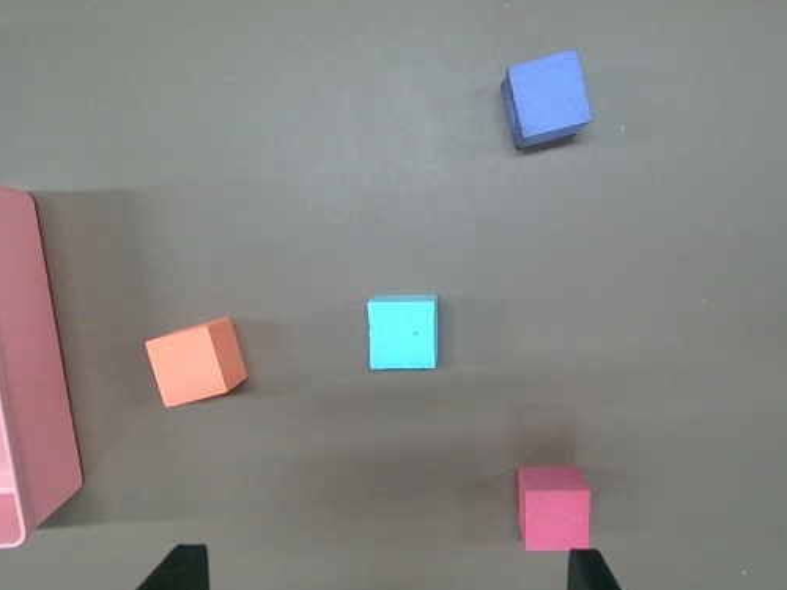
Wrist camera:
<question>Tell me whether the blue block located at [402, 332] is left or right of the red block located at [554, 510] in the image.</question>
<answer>Left</answer>
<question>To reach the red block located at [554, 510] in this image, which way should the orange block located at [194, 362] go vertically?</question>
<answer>Down</answer>
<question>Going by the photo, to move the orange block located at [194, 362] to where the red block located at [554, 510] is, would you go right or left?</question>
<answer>Right</answer>
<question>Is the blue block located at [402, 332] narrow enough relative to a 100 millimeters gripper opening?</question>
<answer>Yep</answer>
